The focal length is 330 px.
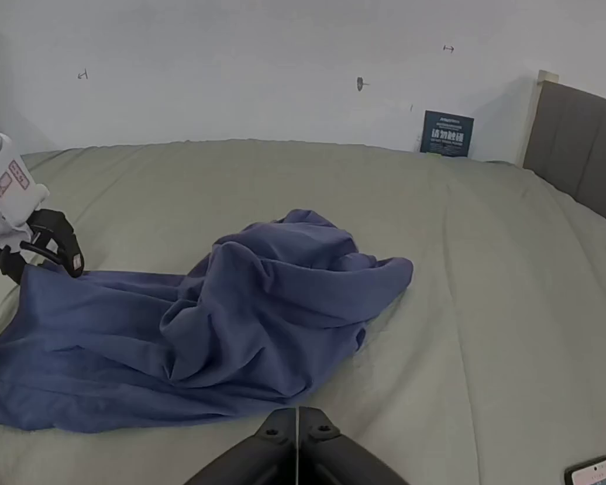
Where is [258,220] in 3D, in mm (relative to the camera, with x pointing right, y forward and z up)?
(-73, 541, 37)

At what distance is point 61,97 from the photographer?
38.69 inches

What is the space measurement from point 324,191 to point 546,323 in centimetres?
45.2

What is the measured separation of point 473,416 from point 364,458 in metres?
0.25

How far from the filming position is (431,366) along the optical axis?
30.4 cm

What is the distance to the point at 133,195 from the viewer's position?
62.7cm

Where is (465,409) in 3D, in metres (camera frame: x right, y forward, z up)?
(0.153, 0.259, -0.152)

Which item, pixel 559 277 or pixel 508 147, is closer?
pixel 559 277

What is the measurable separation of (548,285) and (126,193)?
789 millimetres

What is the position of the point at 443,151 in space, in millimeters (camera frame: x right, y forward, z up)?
(477, 1049, 317)

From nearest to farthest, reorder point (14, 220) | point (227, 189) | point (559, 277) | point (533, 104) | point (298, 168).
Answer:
point (14, 220)
point (559, 277)
point (227, 189)
point (298, 168)
point (533, 104)

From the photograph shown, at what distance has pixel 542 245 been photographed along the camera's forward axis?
49.6 cm

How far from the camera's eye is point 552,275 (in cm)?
42.5

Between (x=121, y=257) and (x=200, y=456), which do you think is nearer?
(x=200, y=456)

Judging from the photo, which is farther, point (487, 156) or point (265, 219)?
point (487, 156)

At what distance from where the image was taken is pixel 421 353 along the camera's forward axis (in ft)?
1.04

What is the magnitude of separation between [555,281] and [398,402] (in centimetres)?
34.6

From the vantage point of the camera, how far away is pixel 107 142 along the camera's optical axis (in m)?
1.08

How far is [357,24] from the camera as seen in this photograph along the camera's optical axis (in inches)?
33.99

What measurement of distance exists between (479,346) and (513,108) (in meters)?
0.99

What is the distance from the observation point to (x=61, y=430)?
0.715 feet

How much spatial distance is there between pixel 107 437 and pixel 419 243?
0.48 m

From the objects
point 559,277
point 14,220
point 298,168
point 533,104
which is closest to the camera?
point 14,220
